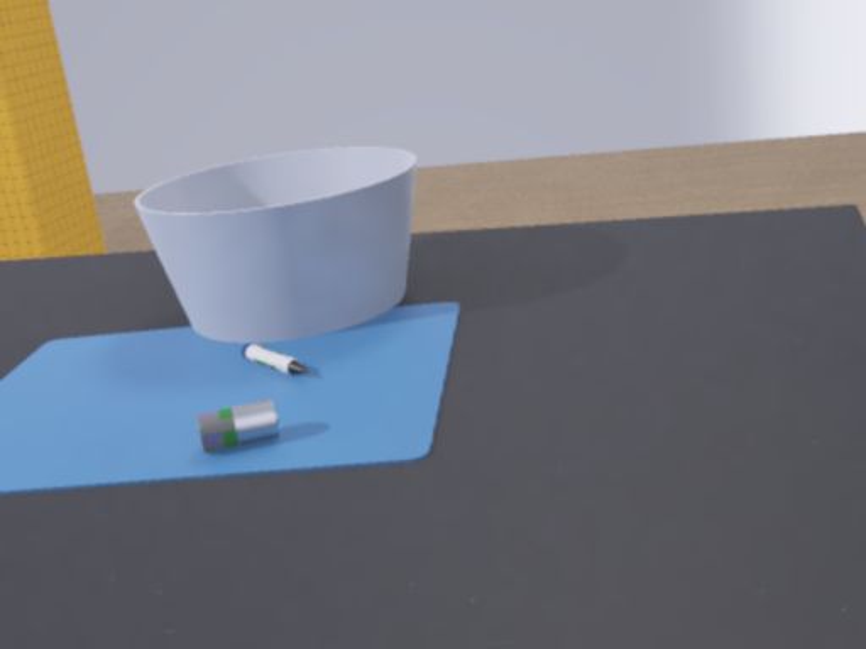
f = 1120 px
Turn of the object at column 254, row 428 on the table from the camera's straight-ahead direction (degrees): 79
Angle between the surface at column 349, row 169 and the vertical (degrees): 12
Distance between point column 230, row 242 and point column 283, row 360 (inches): 4.3
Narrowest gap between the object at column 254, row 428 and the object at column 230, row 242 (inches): 6.9
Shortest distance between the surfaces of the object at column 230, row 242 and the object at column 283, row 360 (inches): 1.1
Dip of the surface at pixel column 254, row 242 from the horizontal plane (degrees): 78
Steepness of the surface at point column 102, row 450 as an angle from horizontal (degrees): 0
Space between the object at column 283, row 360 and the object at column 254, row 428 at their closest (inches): 3.3
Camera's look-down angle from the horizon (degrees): 19
